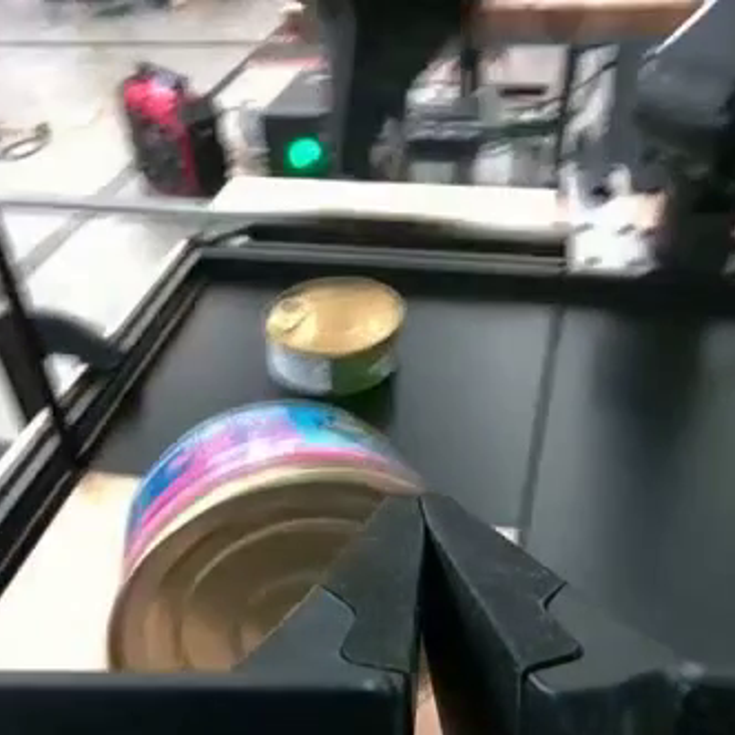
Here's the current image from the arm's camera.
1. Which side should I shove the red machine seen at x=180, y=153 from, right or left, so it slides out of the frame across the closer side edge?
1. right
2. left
1.
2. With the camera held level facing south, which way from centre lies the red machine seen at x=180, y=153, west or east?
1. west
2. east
2.
